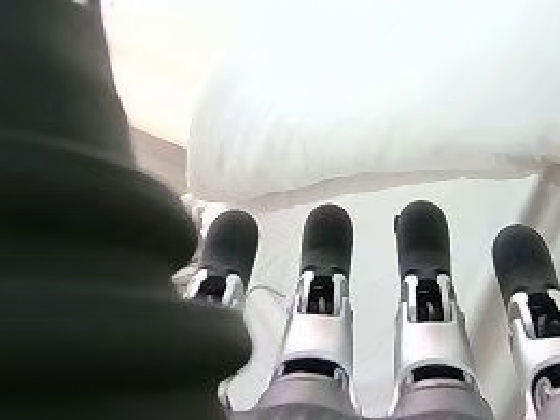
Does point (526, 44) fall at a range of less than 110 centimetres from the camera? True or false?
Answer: true
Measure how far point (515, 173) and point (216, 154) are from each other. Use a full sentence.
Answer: A string stretched from point (515, 173) to point (216, 154) would measure 71.2 centimetres.
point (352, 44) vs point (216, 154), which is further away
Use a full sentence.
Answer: Comparing point (352, 44) with point (216, 154), the object at greater depth is point (216, 154).
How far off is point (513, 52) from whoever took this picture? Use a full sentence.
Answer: The camera sees point (513, 52) at a depth of 60.7 centimetres.
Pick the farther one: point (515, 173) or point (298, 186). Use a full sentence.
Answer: Of point (515, 173) and point (298, 186), the one sitting further away is point (298, 186).
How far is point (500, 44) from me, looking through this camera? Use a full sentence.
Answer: Point (500, 44) appears at a camera distance of 62.2 centimetres.
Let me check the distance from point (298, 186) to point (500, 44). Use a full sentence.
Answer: Going straight from point (298, 186) to point (500, 44) covers 42.0 centimetres.
